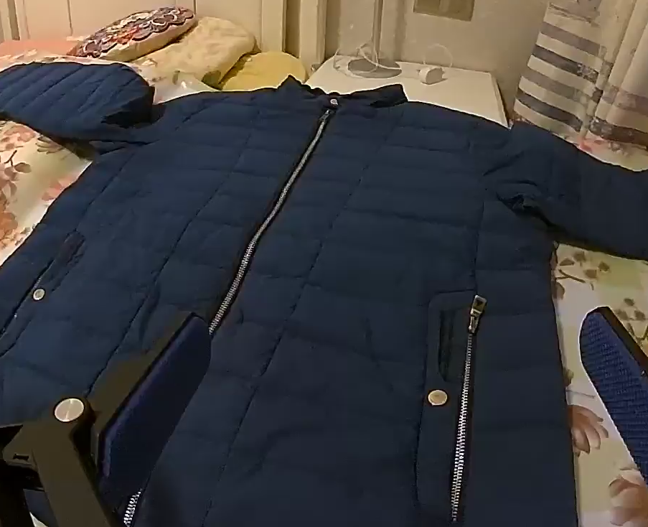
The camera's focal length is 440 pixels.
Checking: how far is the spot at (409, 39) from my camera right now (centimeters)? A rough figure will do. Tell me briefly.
The spot at (409, 39) lies at roughly 117 cm from the camera.
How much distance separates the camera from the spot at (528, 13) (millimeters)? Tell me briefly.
The spot at (528, 13) is at a depth of 1017 mm.
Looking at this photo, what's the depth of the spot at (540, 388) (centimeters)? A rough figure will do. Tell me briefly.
Measured from the camera, the spot at (540, 388) is 27 cm away.
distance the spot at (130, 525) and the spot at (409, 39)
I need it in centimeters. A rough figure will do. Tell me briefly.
Between the spot at (130, 525) and the spot at (409, 39), the distance is 132 cm.
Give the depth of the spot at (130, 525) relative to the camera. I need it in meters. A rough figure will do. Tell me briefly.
The z-distance from the camera to the spot at (130, 525) is 0.21 m.
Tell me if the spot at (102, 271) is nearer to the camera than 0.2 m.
no
